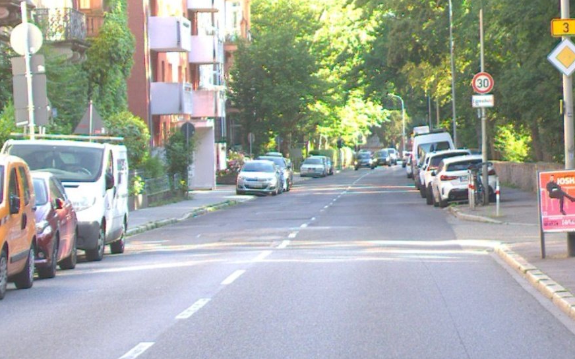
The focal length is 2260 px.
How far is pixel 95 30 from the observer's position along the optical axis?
6704 cm

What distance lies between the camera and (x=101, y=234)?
36156 millimetres

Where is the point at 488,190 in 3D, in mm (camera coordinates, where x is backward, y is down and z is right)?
(-57827, 284, 5154)

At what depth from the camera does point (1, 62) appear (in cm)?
5572

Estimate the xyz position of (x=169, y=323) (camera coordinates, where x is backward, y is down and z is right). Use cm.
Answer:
(-2061, 130, -108)

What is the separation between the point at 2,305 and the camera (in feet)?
81.8

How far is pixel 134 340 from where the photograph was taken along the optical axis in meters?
18.9

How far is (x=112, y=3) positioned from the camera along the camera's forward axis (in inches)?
2943

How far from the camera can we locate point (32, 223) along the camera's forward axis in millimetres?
27029

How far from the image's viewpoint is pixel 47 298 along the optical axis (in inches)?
1026

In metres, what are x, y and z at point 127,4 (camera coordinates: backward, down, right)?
(-76.27, -5.86, -5.37)

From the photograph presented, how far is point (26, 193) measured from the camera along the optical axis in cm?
2693
